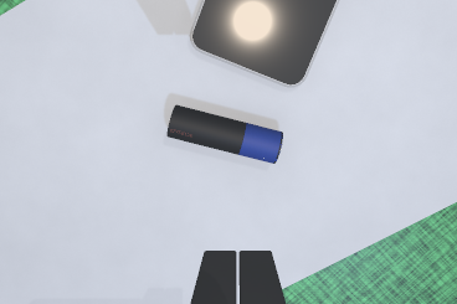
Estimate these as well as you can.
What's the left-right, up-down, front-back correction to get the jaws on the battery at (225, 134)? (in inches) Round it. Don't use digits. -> Left: zero inches, up: one inch, forward: five inches
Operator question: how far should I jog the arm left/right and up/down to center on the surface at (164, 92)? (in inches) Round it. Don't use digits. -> Left: two inches, up: one inch
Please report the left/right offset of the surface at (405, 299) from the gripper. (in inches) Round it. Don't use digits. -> Right: five inches
